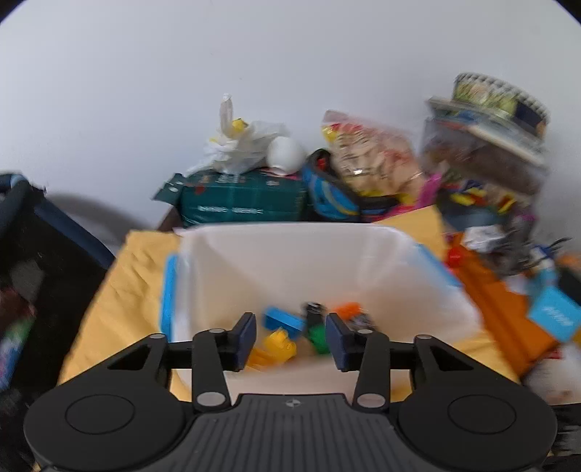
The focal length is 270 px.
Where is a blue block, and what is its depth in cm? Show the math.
Position in the image: (283, 320)
Edge pixels: (264, 315), (303, 331)
Size in the image = sqrt((303 - 264)**2 + (331 - 315)**2) = 42 px
True size ~ 5.1 cm
Distance from the camera = focal length * true size / size in the image = 270 * 5.1 / 42 = 32.8 cm
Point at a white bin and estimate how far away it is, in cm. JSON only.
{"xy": [291, 240], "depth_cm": 29.6}
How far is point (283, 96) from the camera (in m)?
0.58
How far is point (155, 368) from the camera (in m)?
0.07
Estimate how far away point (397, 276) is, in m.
0.32
